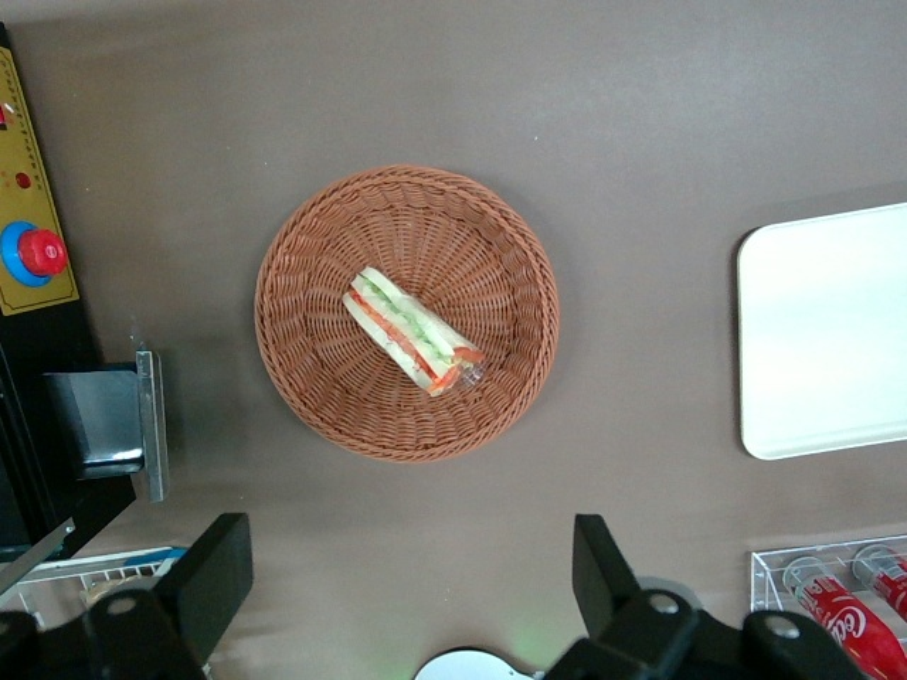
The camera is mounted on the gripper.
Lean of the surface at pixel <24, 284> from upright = 0°
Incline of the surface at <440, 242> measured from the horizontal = 4°
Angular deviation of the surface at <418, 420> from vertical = 50°
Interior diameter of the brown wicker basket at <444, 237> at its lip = 0.27 meters
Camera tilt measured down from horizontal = 75°
